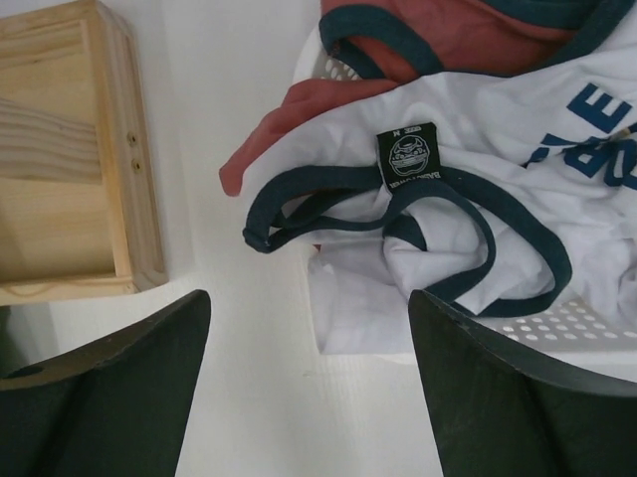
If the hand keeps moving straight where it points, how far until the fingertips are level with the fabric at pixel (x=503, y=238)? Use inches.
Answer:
3.3 inches
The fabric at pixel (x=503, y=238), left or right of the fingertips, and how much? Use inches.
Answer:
right 4.9 inches
